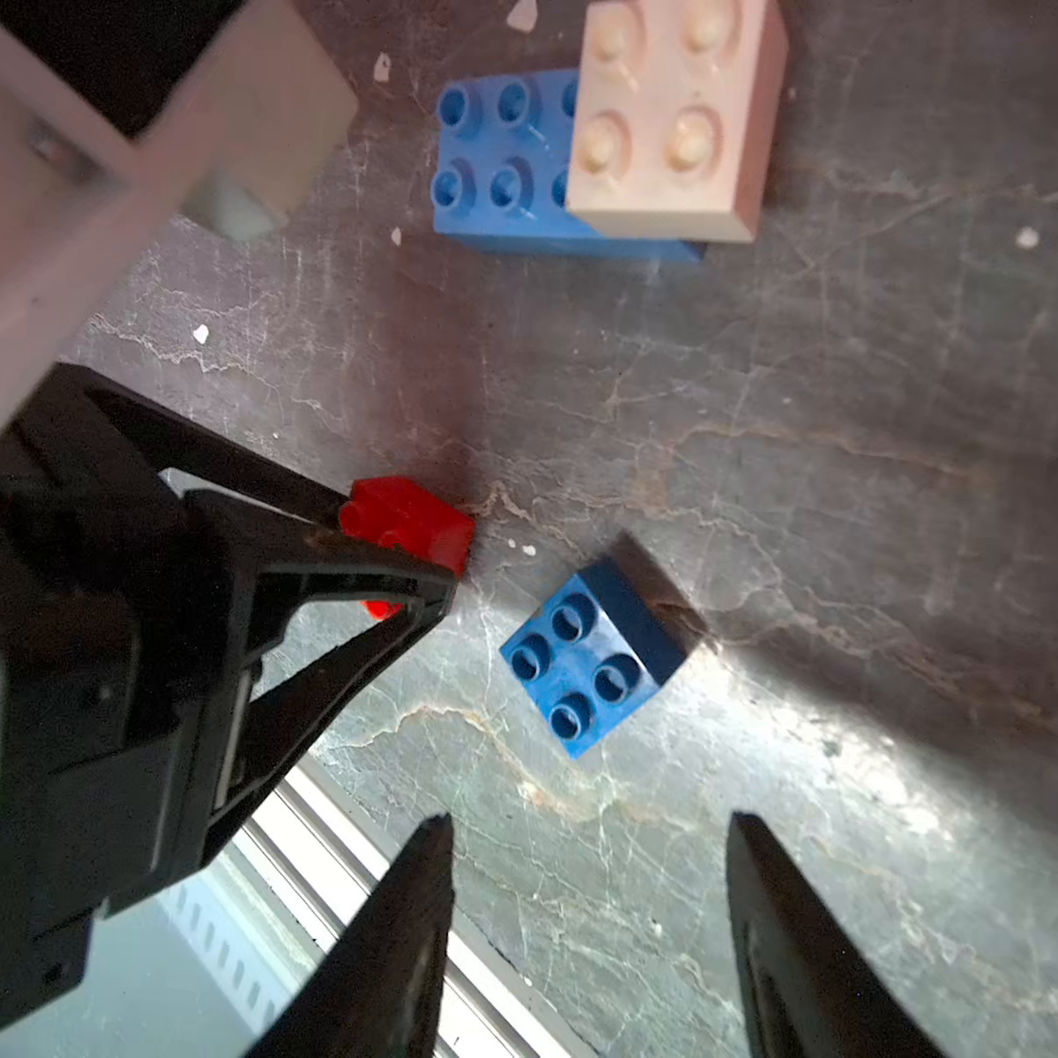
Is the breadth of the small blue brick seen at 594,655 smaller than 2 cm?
No

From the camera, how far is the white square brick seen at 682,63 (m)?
0.096 m

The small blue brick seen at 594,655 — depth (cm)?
14.0 cm

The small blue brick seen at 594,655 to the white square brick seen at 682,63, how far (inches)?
4.3 in

